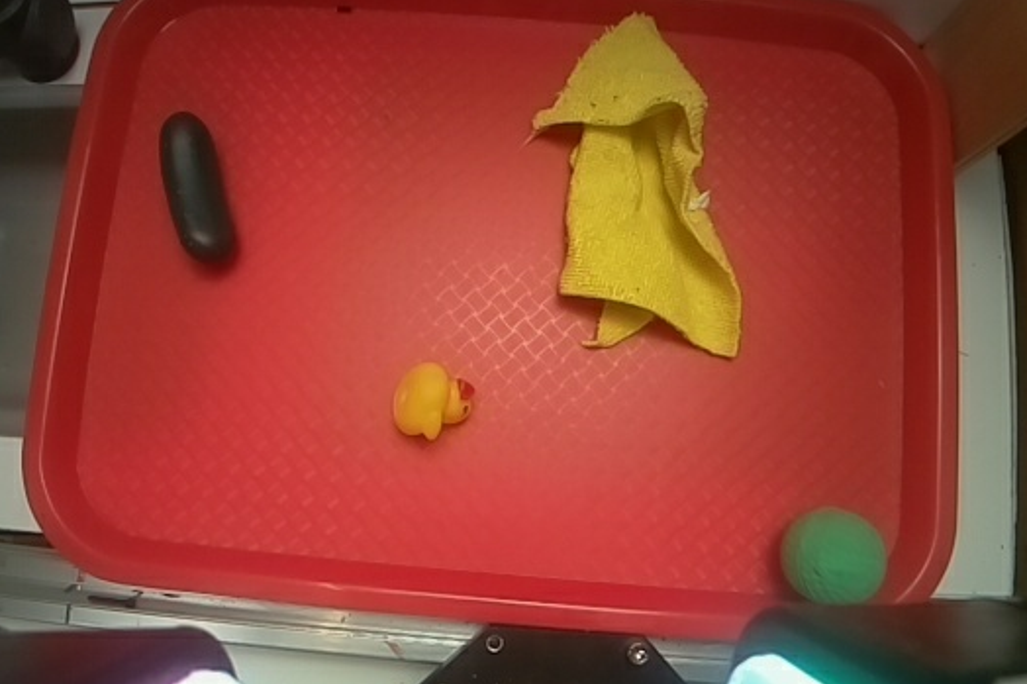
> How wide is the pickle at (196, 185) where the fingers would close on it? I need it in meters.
Roughly 0.026 meters.
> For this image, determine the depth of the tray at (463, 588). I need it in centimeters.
The depth is 28.8 centimeters.
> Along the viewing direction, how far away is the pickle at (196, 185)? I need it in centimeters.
Estimated at 29.5 centimeters.
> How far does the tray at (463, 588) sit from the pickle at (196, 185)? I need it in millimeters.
Looks like 223 millimeters.
